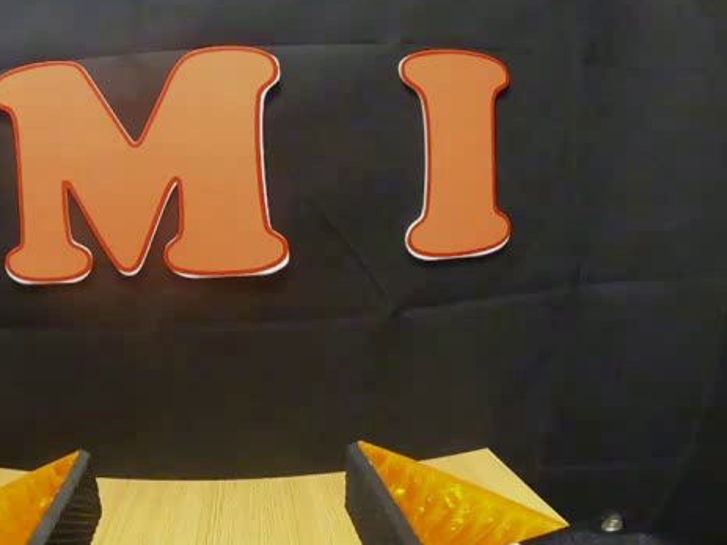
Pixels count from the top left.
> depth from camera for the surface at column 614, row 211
About 723 millimetres from the camera.
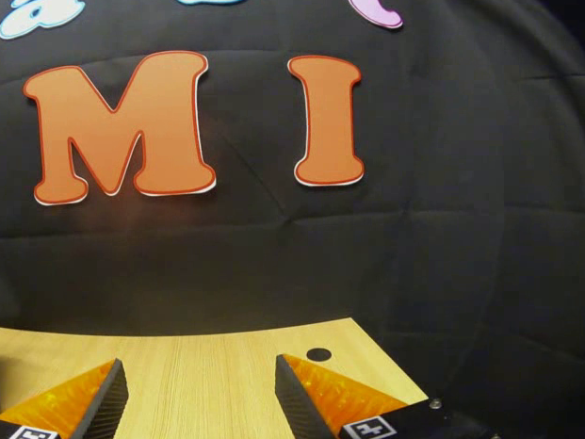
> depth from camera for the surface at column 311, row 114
About 559 millimetres from the camera.
